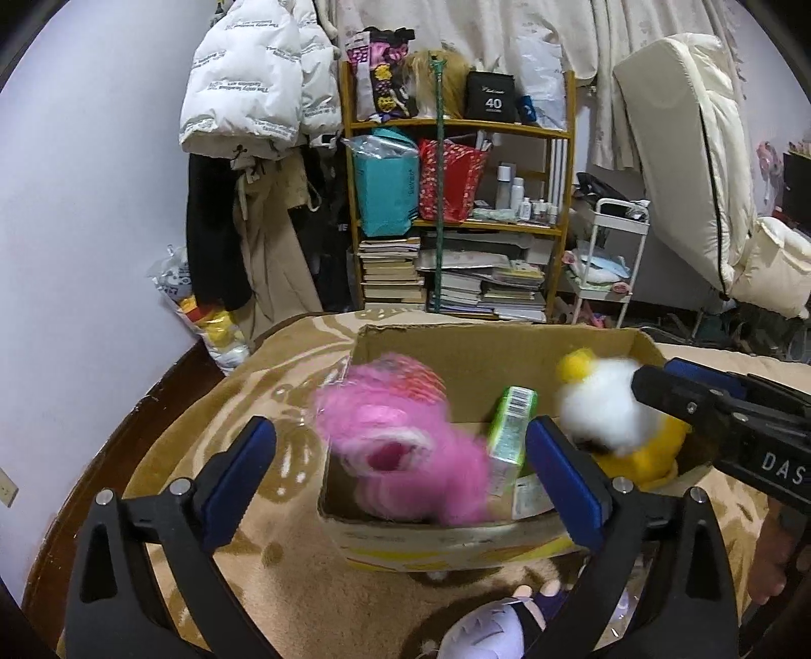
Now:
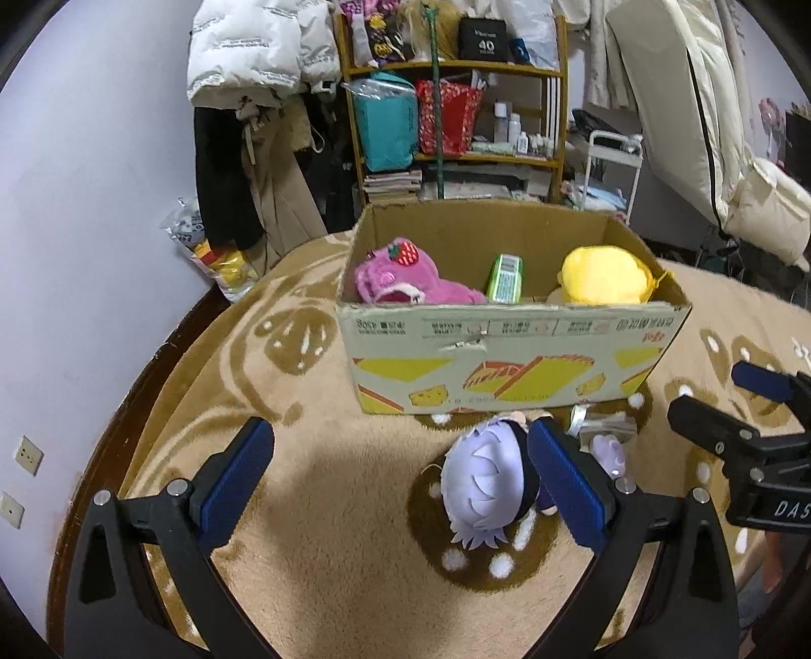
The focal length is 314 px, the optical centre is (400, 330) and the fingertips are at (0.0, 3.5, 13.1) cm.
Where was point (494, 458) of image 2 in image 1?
[496, 648]
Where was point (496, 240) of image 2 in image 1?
[506, 368]
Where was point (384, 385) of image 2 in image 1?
[376, 559]
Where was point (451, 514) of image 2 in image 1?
out of view
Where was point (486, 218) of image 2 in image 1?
[501, 346]
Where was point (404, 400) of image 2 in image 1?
[398, 566]
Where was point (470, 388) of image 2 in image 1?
[474, 560]
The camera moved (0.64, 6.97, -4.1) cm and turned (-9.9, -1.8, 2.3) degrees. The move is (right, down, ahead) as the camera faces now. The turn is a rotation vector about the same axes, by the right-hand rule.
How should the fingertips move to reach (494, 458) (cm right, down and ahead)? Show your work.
In image 1: (496, 648)
Lens distortion: too large to triangulate
Depth by eye ≈ 15.4 cm
Right of the camera ≈ 5.1 cm
Down from the camera ≈ 6.9 cm
Offset = (right, down, depth) - fingertips = (5.1, 6.9, 15.4) - (0.0, 3.5, 13.1) = (5.1, 3.4, 2.3) cm
Would the fingertips close on that exact spot? no
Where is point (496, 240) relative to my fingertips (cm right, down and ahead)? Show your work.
In image 1: (506, 368)
Lens distortion: too large to triangulate
Depth by eye ≈ 27.9 cm
Right of the camera ≈ 9.1 cm
Down from the camera ≈ -8.6 cm
Offset = (right, down, depth) - fingertips = (9.1, -8.6, 27.9) - (0.0, 3.5, 13.1) = (9.1, -12.1, 14.8) cm
Would the fingertips close on that exact spot? no
